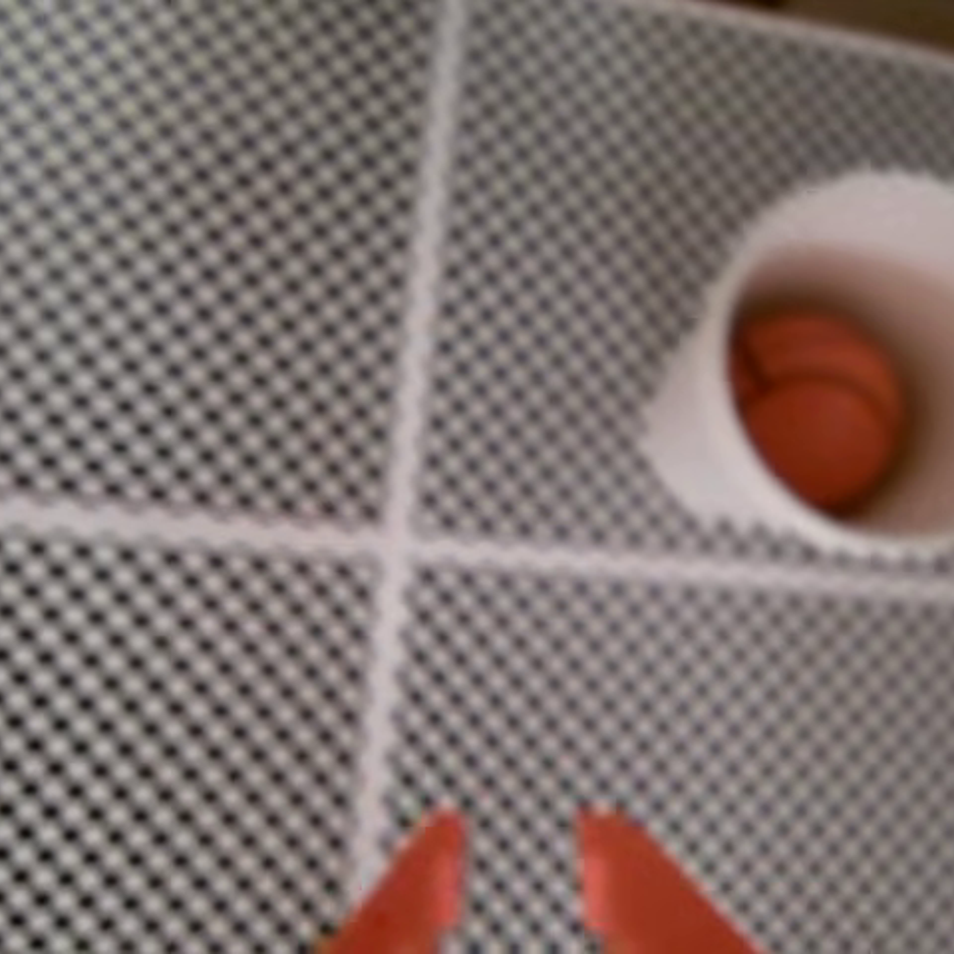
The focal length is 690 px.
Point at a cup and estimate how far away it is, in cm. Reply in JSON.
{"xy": [943, 279], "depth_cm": 18.6}
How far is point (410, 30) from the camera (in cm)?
23.3
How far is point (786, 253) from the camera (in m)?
0.188
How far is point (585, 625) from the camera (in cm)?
24.7
